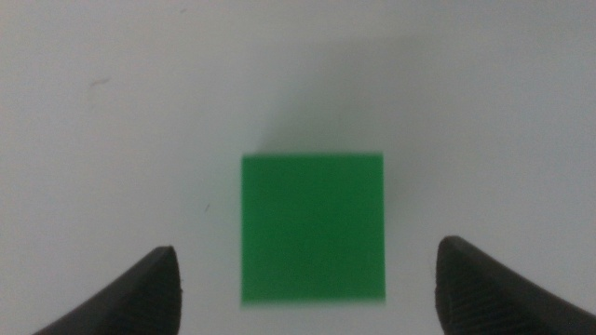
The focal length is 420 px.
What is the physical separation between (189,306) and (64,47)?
13.0 centimetres

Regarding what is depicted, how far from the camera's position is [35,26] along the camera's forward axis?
19.1 cm

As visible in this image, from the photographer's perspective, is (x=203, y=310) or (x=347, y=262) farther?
(x=203, y=310)

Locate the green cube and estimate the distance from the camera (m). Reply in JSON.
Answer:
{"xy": [313, 229], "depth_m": 0.152}

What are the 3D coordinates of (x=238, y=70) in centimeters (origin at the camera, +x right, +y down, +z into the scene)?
(-2.9, -4.5, 19.3)

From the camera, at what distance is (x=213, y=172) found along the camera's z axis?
0.192m

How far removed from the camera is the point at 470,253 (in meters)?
0.103

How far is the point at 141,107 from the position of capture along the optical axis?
0.627 feet

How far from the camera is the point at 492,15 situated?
0.195 m

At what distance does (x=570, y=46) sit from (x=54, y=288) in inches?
10.20

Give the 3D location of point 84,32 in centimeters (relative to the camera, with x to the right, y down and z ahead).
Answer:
(-9.8, -6.2, 19.1)

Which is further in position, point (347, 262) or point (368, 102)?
point (368, 102)

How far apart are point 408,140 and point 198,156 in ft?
0.315

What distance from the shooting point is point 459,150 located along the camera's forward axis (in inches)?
7.63

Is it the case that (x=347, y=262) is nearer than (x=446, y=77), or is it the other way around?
(x=347, y=262)

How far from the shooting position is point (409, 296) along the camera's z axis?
0.632 feet

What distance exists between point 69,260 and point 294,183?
4.47 inches

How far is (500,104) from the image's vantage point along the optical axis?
0.638 feet
